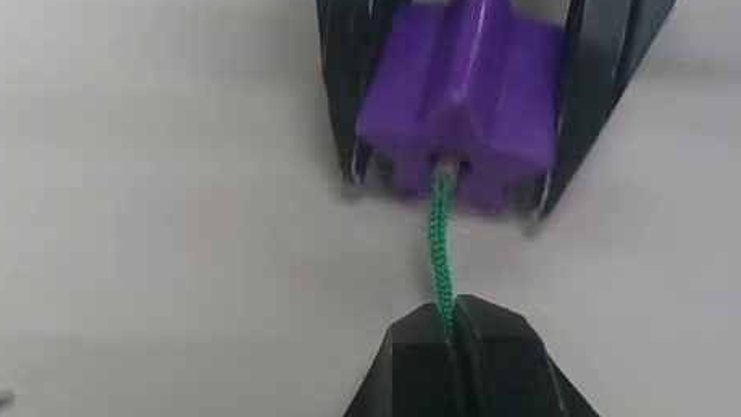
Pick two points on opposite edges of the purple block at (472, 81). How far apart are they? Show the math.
Actual size ~ 3.2 cm
Endpoints: (381, 60), (554, 101)
Size in pixels = sqrt((554 - 381)**2 + (101 - 60)**2) = 178 px
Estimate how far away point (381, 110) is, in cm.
11.0
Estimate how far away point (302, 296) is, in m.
0.111
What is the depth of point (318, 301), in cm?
11.0
